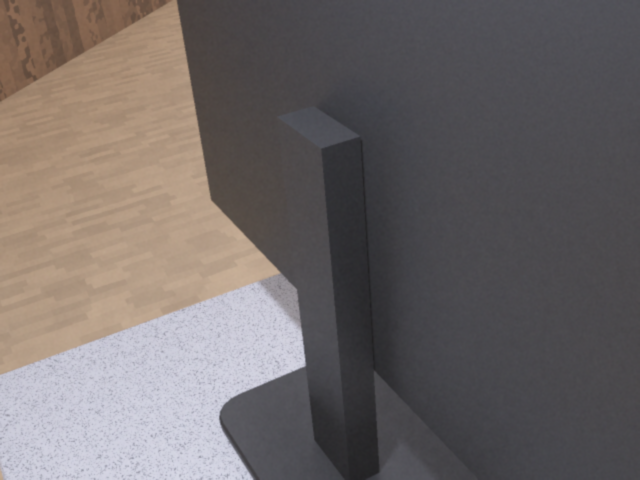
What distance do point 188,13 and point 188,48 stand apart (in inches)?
1.43

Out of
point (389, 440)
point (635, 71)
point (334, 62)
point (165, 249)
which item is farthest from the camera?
point (165, 249)

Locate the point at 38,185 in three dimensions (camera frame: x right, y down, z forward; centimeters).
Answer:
(-104.5, -20.2, 300.7)

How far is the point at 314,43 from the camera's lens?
0.468 m

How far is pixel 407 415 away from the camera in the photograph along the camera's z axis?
641mm

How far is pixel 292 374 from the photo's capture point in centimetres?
69.3

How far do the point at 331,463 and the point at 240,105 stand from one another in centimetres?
27.7

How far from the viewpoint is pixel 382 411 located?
0.647 m

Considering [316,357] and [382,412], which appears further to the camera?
[382,412]

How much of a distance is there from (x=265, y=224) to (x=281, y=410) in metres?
0.151

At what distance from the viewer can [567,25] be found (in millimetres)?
287

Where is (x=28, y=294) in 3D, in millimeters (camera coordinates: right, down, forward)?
(-863, 161, 2398)

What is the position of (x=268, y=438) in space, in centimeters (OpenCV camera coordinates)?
(-4.0, 15.5, 63.2)

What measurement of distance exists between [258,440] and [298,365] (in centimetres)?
10.2

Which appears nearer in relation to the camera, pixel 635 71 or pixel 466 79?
pixel 635 71

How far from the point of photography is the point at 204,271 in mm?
2428

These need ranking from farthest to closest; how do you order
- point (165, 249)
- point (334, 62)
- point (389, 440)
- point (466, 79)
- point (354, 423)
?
point (165, 249) > point (389, 440) > point (354, 423) > point (334, 62) > point (466, 79)

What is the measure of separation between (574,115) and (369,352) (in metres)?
0.270

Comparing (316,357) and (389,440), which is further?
(389,440)

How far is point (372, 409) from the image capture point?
559 mm

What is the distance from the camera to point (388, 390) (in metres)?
0.667

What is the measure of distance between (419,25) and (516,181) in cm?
8.6

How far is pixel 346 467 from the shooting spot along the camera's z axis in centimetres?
57.8
